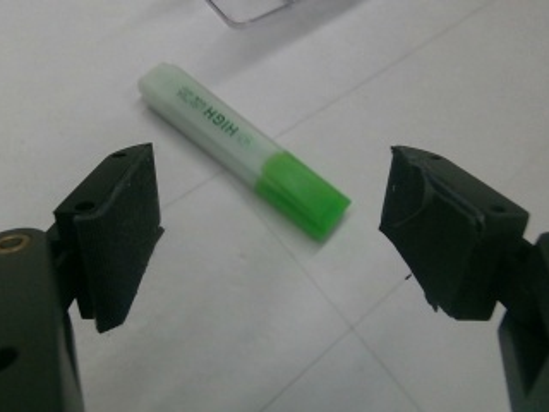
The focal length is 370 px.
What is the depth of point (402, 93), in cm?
21.3
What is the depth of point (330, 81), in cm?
21.2
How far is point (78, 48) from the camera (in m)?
0.21
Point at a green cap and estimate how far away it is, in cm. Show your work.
Pixel: (304, 196)
Endpoints: (263, 165), (336, 222)
Apparent span = √((336 − 263)² + (222 − 165)²) = 93 px
Real span ≈ 4.1 cm
Depth = focal length × real span ÷ apparent span = 370 × 4.1 ÷ 93 = 16.3 cm
